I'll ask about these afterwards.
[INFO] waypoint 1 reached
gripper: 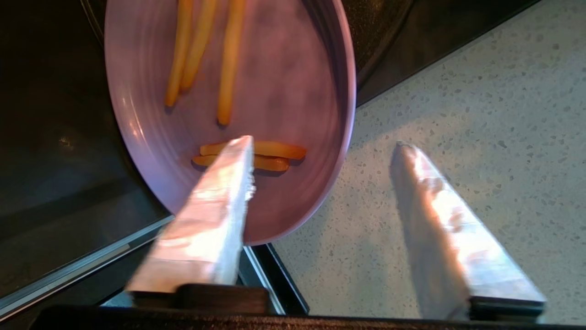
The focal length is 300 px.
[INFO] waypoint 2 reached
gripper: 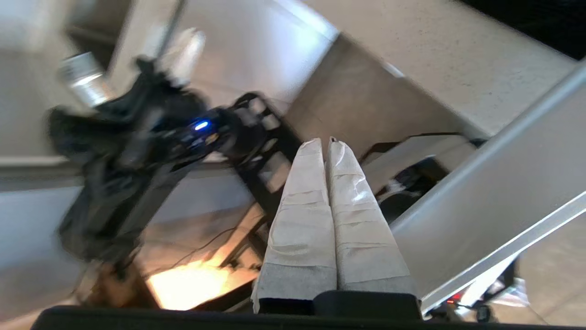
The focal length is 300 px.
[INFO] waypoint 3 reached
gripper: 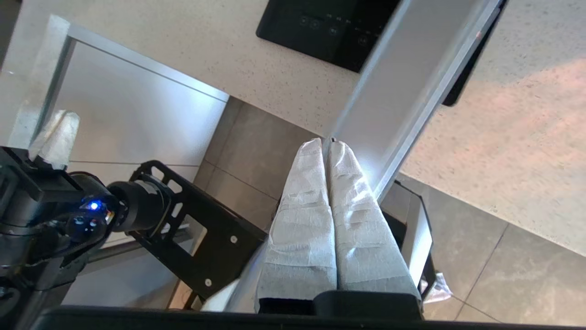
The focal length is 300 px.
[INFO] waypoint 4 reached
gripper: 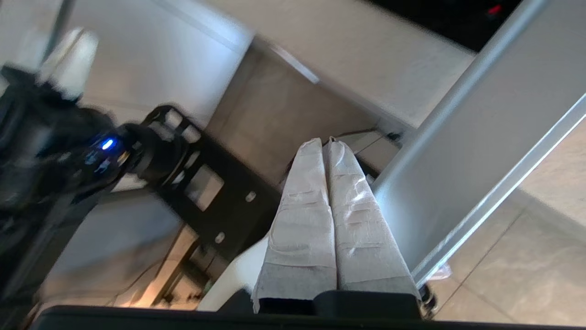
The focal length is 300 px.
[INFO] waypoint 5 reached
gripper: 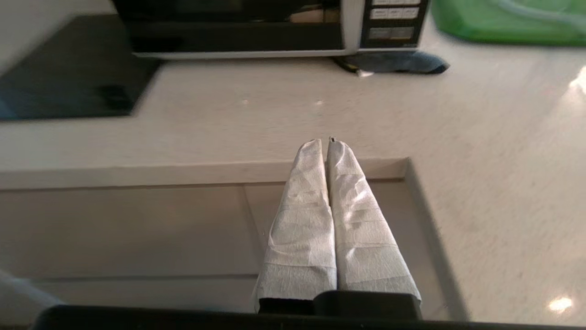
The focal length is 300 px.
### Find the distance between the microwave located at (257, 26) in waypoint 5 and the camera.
Approximately 18.3 in

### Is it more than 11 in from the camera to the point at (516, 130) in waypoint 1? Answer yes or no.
No

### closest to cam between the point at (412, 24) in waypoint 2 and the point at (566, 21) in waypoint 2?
The point at (566, 21) in waypoint 2

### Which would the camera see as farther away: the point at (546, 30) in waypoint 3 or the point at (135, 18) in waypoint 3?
The point at (135, 18) in waypoint 3

